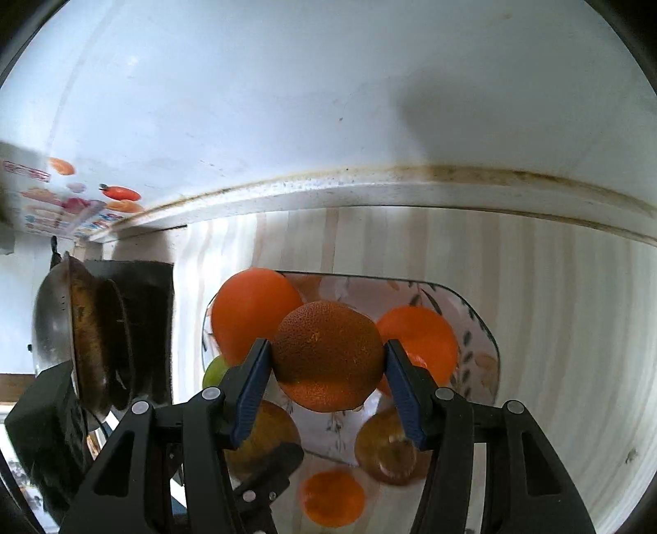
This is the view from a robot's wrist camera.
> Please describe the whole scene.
A black gripper with blue-tipped jaws is at an orange above a patterned dish of fruit on a pale striped surface. More oranges and some other fruit sit around it. A white surface with food pictures curves across the top, and worn metal cookware is at the left.
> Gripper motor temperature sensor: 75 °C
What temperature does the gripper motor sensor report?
The gripper motor sensor reports 75 °C.
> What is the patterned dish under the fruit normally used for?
It is normally used for holding or serving food.
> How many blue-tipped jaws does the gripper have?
The gripper has two blue-tipped jaws.
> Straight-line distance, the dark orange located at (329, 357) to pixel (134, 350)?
approx. 37 cm
